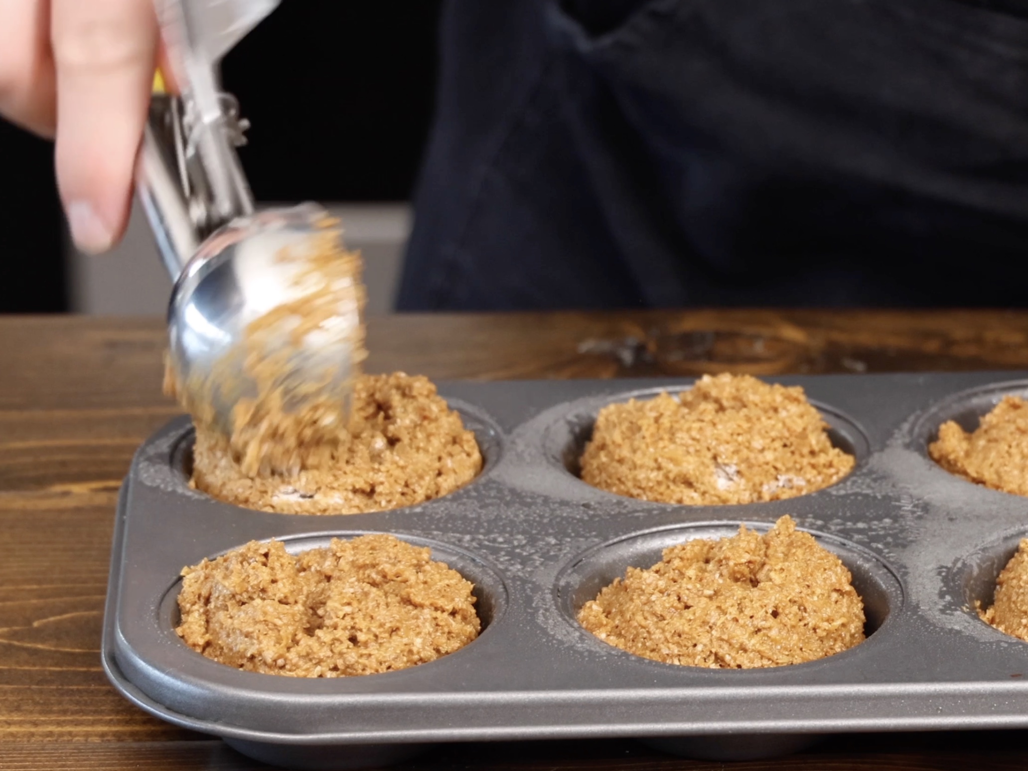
I'm about to grab the scoop bowl at [264, 318]. How wide is it? Use centimeters. Leave out the unit. Answer: 5.8
Who's farther from the camera here, the metal muffin tin at [731, 712] or the scoop bowl at [264, 318]? Answer: scoop bowl
What's the real length of the scoop of batter at [327, 609], longest dimension? Use centimeters. Leave out the unit. Answer: 6.4
What's the distance from my viewpoint to the scoop of batter at [327, 609]? Use centimeters. Leave out the unit. Answer: 52.0
